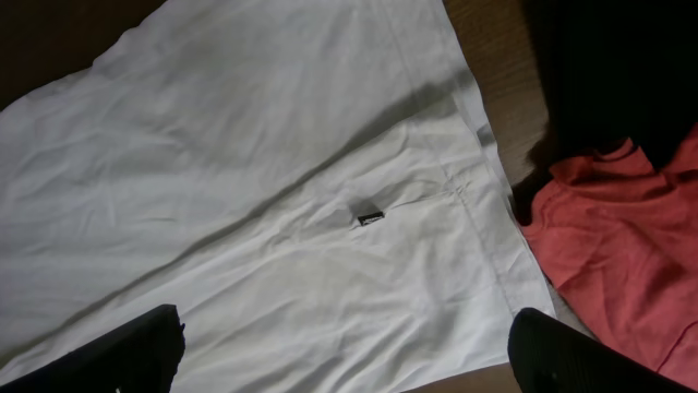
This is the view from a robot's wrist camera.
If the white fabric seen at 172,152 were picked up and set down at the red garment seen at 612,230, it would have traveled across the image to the right.
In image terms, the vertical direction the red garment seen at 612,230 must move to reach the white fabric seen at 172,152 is up.
